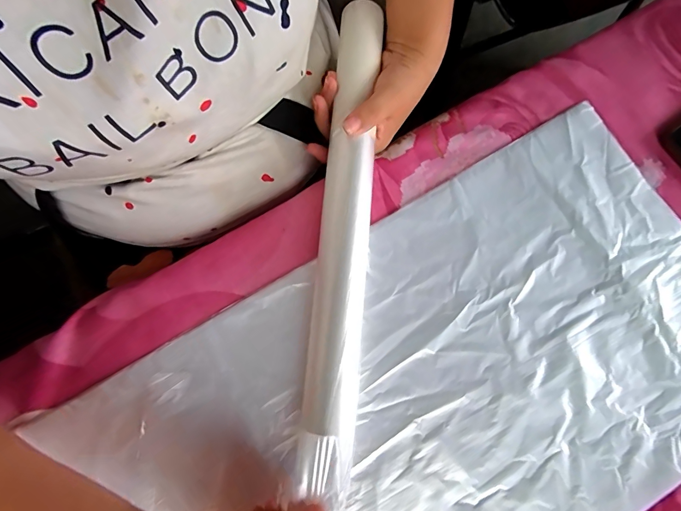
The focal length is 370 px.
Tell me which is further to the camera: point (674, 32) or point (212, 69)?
point (674, 32)

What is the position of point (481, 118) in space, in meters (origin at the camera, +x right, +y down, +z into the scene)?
(0.137, -0.132, 0.358)

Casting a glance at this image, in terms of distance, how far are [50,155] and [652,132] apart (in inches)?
19.24

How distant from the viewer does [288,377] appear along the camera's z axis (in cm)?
29.8

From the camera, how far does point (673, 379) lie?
0.974 ft

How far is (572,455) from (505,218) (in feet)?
0.663

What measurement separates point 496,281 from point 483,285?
0.48 inches

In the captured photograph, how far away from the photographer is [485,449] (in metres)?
0.285

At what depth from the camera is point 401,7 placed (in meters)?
0.316

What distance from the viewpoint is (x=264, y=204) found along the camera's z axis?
0.361m

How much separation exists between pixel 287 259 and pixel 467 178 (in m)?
0.181

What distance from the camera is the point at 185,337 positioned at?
0.301 m

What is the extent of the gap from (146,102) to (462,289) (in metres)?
0.267

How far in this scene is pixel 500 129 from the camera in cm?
35.6

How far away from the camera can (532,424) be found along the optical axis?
0.289 m

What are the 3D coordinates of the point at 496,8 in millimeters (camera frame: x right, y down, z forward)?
(265, -419, 635)

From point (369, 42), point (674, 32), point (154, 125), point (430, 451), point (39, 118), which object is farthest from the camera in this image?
point (674, 32)

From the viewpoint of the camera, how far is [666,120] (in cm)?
36.0

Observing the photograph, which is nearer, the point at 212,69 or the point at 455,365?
the point at 212,69

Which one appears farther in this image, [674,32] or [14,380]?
[674,32]

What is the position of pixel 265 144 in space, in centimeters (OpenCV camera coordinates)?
(-6.5, -9.6, 32.5)

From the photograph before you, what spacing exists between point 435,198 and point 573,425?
8.68 inches

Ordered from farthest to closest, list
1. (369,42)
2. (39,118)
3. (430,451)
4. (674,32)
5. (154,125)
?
(674,32) → (369,42) → (430,451) → (154,125) → (39,118)
